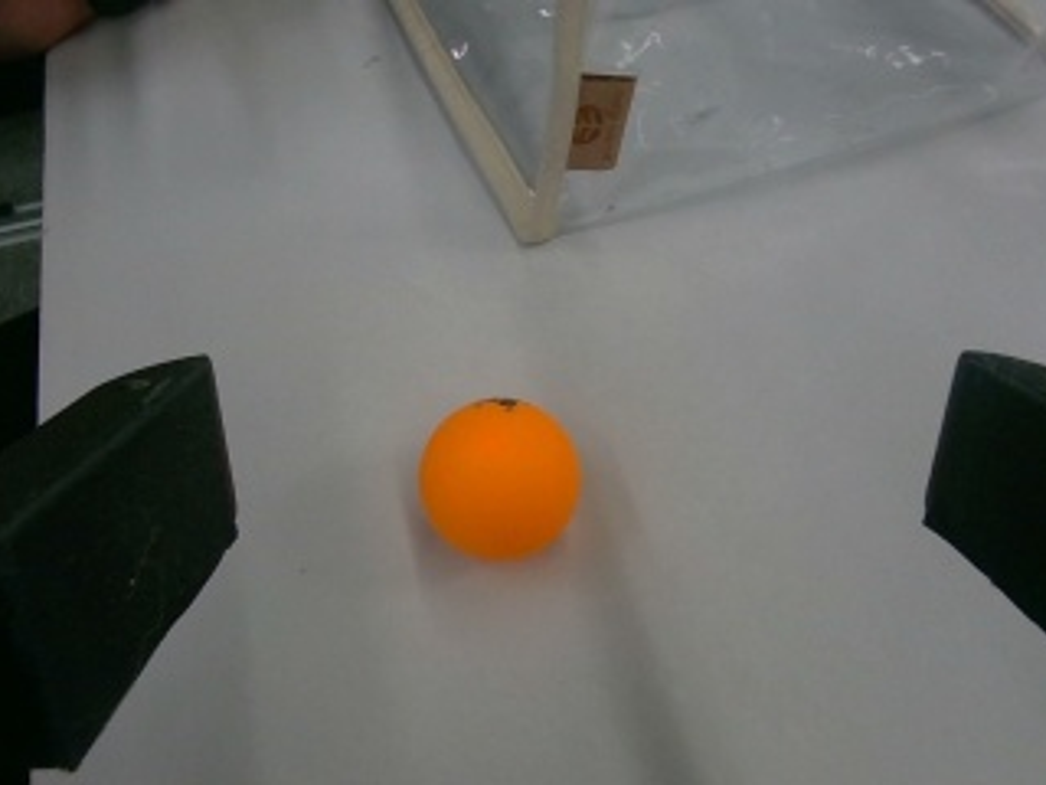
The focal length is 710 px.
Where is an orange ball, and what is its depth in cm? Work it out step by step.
Position in the image: (501, 479)
Endpoints: (420, 480), (580, 480)
Span in the image = 580 - 420 = 160 px
Physical span ≈ 3.9 cm
Distance from the camera = focal length * physical span / span in the image = 710 * 3.9 / 160 = 17.3 cm
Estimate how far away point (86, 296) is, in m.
0.236
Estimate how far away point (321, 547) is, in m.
0.191
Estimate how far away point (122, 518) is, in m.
0.067
